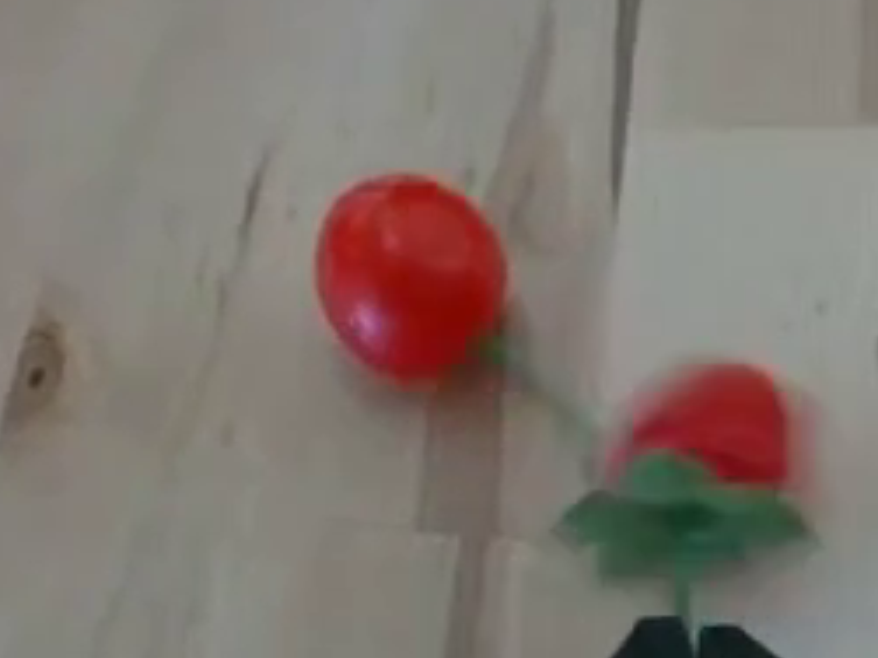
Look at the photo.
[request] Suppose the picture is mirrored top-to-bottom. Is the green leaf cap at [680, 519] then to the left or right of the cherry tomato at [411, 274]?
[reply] Right.
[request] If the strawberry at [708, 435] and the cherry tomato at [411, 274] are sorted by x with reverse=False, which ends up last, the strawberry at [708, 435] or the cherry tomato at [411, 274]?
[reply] The strawberry.
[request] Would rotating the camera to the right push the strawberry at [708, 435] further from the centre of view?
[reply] No.
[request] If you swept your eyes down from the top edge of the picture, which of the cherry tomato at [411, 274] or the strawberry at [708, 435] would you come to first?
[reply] The cherry tomato.
